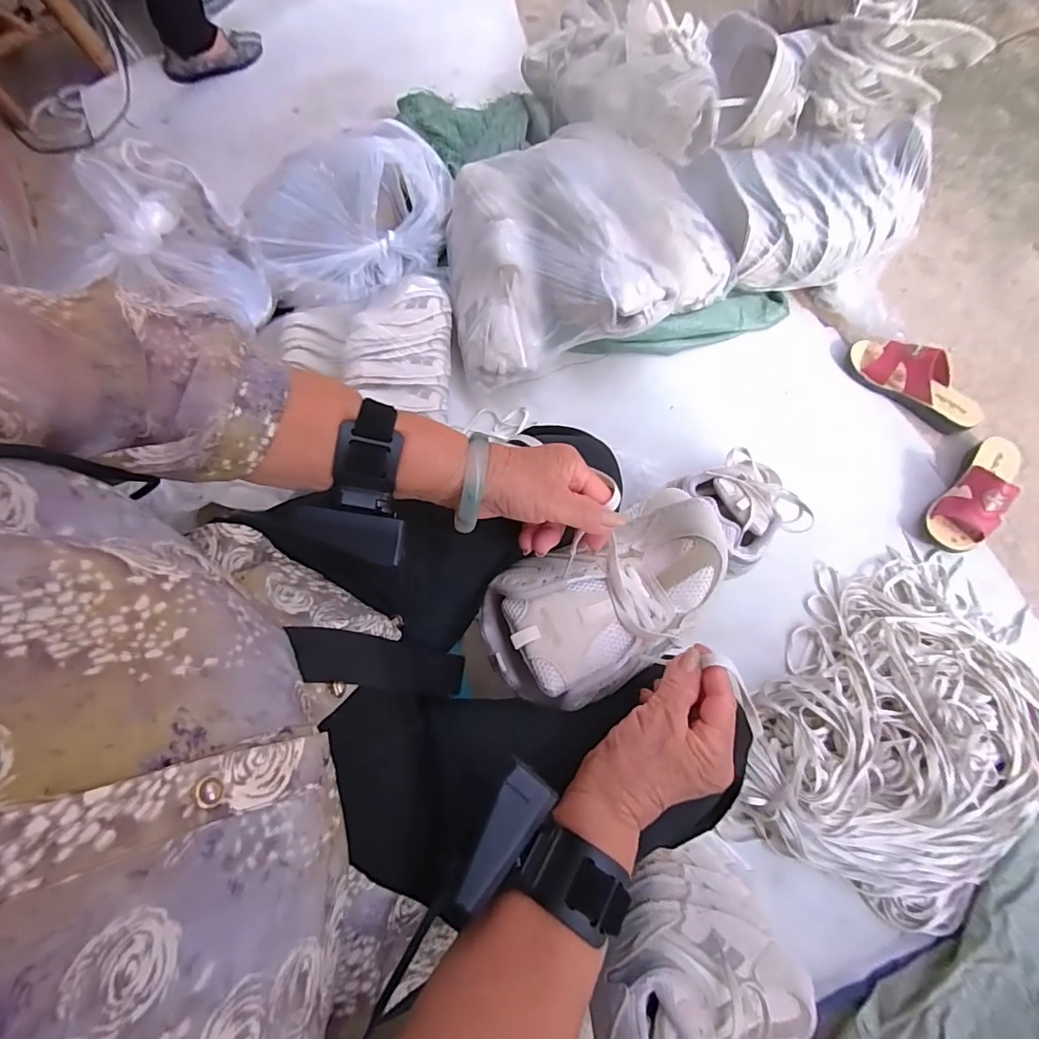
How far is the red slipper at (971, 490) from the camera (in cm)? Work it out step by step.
Edge pixels: (1017, 447), (941, 547)
Physical span across the line of sight ≈ 20.3 cm
Apparent span = √((1017 - 941)² + (547 - 447)²) = 126 px
Focal length ≈ 490 px
Distance = focal length × physical span / apparent span = 490 × 20.3 / 126 = 78.9 cm
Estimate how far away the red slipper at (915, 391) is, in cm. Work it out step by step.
Edge pixels: (854, 342), (983, 420)
Physical span across the line of sight ≈ 25.8 cm
Apparent span = √((983 - 854)² + (420 - 342)²) = 151 px
Distance = focal length × physical span / apparent span = 490 × 25.8 / 151 = 83.7 cm
